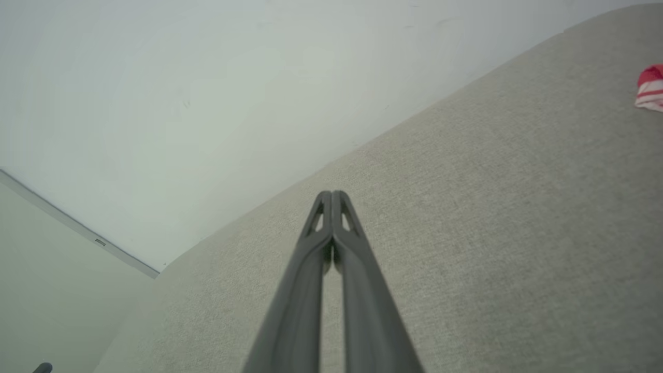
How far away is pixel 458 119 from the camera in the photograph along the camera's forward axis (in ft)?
1.033

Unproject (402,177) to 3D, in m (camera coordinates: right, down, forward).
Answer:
(0.085, -0.007, 0.292)

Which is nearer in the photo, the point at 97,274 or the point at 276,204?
the point at 276,204

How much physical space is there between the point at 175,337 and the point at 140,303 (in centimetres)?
32.4

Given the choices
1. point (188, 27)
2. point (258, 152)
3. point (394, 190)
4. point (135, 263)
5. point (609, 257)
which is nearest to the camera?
point (609, 257)

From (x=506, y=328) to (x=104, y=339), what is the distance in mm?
1171

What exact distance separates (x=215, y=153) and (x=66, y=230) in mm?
679

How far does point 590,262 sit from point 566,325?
0.040m

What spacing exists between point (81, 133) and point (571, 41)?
3.454 ft

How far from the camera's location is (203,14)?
494mm

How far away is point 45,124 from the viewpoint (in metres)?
0.660

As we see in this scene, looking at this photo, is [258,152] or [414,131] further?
[258,152]

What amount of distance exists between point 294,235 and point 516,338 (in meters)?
0.257

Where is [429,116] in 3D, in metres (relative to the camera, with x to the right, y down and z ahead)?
(0.148, -0.099, 0.373)

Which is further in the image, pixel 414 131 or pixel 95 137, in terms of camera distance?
pixel 95 137

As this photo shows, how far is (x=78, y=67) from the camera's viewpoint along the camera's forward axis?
22.37 inches

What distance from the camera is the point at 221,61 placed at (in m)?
0.542

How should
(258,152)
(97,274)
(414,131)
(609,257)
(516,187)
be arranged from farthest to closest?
(97,274), (258,152), (414,131), (516,187), (609,257)

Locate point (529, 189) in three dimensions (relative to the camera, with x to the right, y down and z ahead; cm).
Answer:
(15.4, 0.5, 19.0)

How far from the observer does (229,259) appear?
0.414m

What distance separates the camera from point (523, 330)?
0.449 ft

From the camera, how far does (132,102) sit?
0.608 m

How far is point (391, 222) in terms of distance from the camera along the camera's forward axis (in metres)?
0.250
